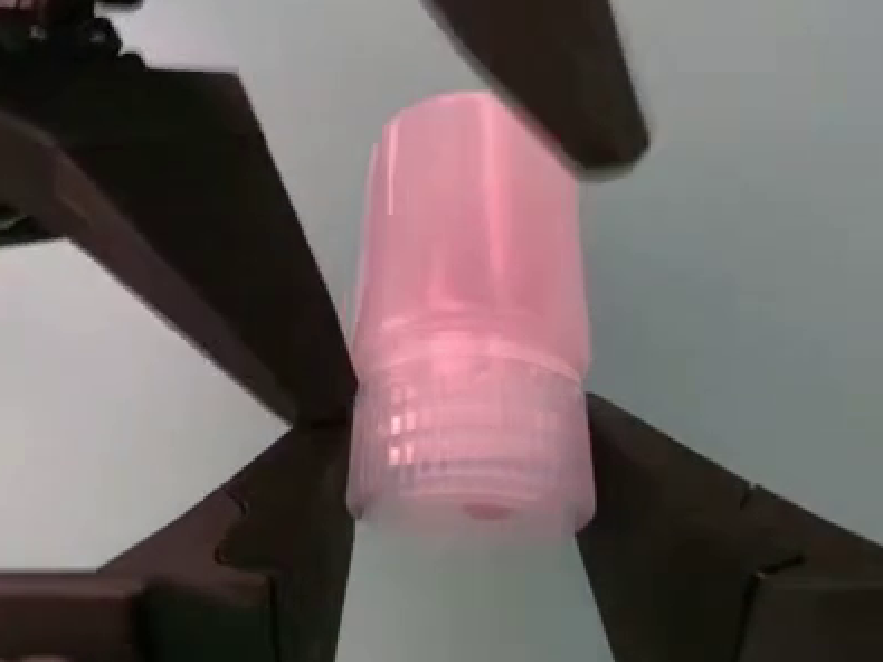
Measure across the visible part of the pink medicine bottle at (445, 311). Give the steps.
Real size ≈ 3.3 cm
Endpoints: (355, 308), (587, 316)
Size in the image = √((587 - 355)² + (316 - 308)²) = 232 px
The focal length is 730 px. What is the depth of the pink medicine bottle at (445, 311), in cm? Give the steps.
Distance from the camera = focal length · real size / size in the image = 730 · 3.3 / 232 = 10.4 cm
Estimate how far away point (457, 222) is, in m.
0.101
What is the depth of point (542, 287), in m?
0.097
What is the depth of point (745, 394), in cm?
13.3
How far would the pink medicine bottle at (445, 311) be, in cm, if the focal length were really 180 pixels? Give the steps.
Distance from the camera = focal length · real size / size in the image = 180 · 3.3 / 232 = 2.6 cm
